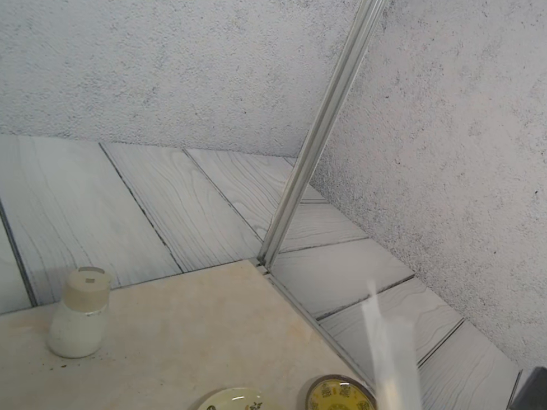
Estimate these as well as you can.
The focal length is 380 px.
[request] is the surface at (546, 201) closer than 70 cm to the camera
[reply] yes
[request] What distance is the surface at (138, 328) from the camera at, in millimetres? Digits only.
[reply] 674
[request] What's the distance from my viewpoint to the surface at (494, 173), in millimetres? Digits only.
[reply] 584
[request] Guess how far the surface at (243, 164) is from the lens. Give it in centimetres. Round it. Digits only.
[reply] 78
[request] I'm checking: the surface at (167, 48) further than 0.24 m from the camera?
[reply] yes
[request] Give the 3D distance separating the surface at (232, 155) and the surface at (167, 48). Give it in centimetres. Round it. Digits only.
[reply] 22
